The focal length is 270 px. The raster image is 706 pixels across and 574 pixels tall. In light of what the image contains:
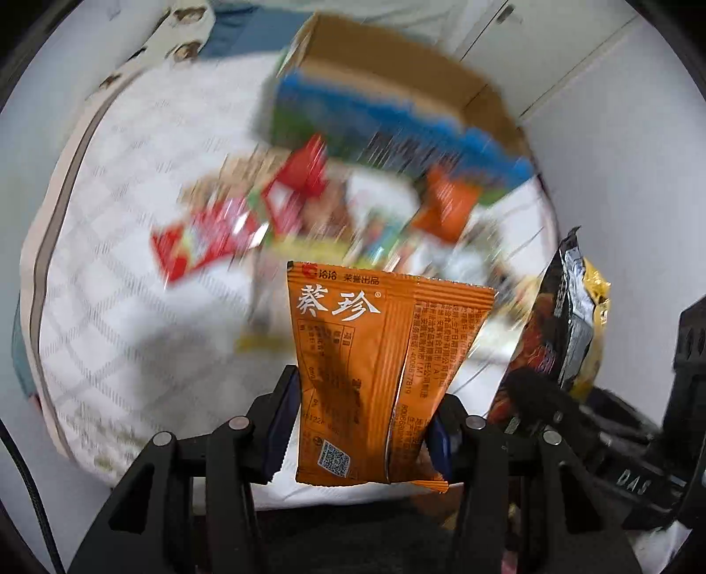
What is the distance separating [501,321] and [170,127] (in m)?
0.526

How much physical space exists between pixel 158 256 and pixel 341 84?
14.95 inches

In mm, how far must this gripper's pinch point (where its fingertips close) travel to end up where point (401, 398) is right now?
45

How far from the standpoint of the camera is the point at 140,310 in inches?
8.43

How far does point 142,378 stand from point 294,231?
23.2 centimetres

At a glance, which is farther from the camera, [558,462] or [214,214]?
[214,214]

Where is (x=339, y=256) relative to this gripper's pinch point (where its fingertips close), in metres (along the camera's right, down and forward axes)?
(-0.016, -0.081, 0.165)

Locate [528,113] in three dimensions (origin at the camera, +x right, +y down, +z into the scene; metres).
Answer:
(1.470, -1.564, 1.525)

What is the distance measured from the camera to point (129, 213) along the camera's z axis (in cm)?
20.8

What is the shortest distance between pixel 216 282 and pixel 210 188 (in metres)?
0.104

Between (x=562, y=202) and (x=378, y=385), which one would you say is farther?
(x=562, y=202)

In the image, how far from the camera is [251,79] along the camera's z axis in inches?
11.00

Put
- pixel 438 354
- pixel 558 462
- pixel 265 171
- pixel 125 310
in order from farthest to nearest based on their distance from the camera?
pixel 265 171
pixel 125 310
pixel 438 354
pixel 558 462

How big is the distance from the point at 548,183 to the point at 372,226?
2.079 m

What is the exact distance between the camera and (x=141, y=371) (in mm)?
209

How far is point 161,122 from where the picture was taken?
220 millimetres

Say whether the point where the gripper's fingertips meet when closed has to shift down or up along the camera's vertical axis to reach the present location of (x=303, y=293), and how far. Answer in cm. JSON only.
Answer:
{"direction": "up", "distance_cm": 3.7}

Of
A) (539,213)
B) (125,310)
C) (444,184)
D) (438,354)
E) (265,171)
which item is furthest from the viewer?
(539,213)

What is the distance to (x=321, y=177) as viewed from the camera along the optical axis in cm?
27.9

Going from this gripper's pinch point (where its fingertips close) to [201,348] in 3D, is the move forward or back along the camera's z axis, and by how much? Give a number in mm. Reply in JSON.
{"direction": "forward", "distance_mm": 114}

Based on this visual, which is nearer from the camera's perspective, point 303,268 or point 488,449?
point 488,449

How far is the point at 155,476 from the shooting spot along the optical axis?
0.149 ft

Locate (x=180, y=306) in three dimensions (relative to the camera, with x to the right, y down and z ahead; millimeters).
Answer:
(-179, 7, 237)

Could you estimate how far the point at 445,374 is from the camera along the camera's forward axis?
0.086 m

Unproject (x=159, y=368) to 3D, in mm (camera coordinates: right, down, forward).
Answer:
(-202, 72, 220)

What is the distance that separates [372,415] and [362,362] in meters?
0.020

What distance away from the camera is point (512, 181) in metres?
0.316
